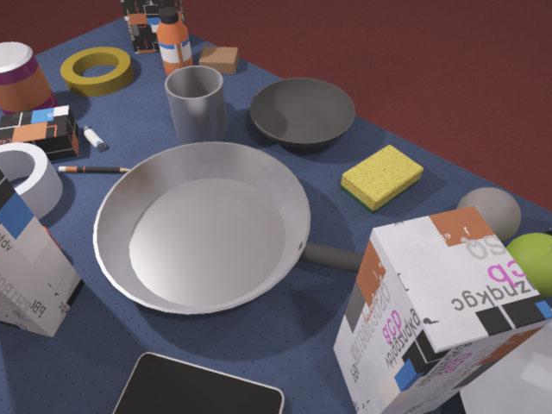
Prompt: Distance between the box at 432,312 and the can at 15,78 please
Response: roughly 22.9 inches

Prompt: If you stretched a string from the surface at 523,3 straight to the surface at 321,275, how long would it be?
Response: roughly 97.2 inches

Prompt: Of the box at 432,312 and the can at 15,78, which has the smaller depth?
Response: the box

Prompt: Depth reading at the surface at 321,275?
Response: roughly 18.0 inches

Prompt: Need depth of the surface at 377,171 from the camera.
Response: roughly 20.6 inches

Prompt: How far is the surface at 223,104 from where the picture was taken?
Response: roughly 22.0 inches

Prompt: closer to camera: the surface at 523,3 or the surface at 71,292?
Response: the surface at 71,292

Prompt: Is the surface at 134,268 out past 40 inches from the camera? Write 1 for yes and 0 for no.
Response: 0

